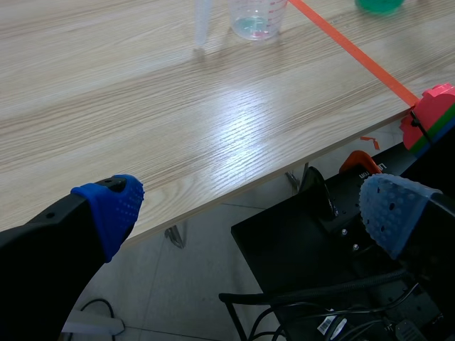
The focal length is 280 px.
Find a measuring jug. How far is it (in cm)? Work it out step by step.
Pixel: (257, 19)
Edges: (230, 20), (281, 20)
Apparent size = 281 − 230 = 51 px
Physical size ≈ 7.1 cm
Distance = focal length × physical size ÷ apparent size = 280 × 7.1 ÷ 51 = 39.0 cm
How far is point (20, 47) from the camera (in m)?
0.386
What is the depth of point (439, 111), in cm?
30.6
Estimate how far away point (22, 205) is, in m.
0.267
